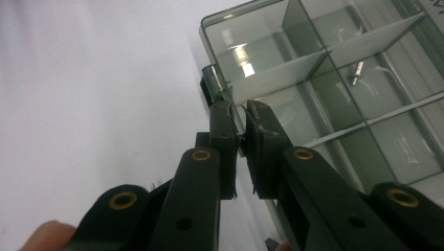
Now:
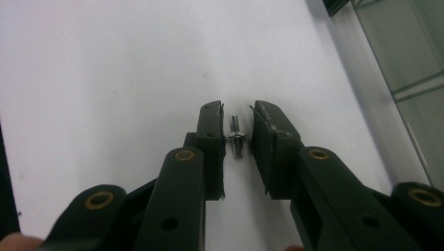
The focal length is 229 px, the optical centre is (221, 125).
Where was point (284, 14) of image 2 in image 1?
[188, 111]
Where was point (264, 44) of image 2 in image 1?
[175, 131]
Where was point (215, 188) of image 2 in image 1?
on the gripper
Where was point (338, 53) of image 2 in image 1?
hidden
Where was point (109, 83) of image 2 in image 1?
[71, 159]
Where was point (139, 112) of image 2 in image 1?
[92, 180]
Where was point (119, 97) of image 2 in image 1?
[78, 170]
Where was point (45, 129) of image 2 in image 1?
[23, 194]
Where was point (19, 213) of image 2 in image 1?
out of view
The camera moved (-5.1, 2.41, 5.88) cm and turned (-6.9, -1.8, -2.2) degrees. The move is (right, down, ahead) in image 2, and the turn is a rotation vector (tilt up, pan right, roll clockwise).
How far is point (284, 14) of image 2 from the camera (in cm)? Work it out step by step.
Same point in image 1: (188, 111)
Lens distortion: small
Corrected for the turn = (188, 111) rotated by (6.9, 1.8, 2.2) degrees = (196, 82)
Parallax in x = 196 - 284 = -88 px
Pixels from centre = 196 - 221 = -25 px
Depth = (focal length * move right - pixels from centre * move ahead) / parallax = (229 * (-5.1) - (-25) * 5.88) / (-88) = (-1167.9 - (-147)) / (-88) = -1020.9 / (-88) = 11.6 cm
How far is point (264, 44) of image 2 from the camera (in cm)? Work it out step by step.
Same point in image 1: (175, 131)
Lens distortion: small
Corrected for the turn = (175, 131) rotated by (6.9, 1.8, 2.2) degrees = (183, 102)
Parallax in x = 183 - 264 = -81 px
Pixels from centre = 183 - 221 = -38 px
Depth = (focal length * move right - pixels from centre * move ahead) / parallax = (229 * (-5.1) - (-38) * 5.88) / (-81) = (-1167.9 - (-223.44)) / (-81) = -944.46 / (-81) = 11.7 cm
